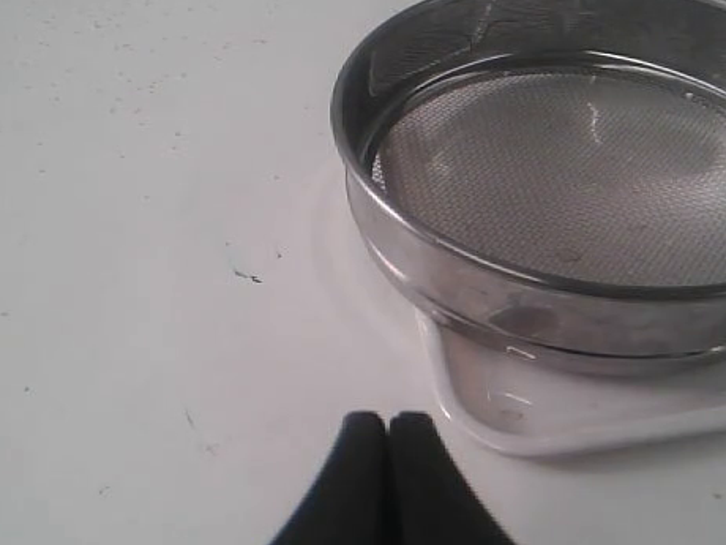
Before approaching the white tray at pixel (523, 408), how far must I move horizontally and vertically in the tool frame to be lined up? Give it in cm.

5.0 cm to the right, then 7.0 cm down

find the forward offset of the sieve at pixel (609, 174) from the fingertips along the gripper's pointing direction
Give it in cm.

~23.5 cm

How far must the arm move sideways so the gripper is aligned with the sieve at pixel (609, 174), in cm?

10.2 cm to the right

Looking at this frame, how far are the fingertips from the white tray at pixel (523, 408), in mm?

~160 mm

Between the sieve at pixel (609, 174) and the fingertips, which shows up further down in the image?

the fingertips

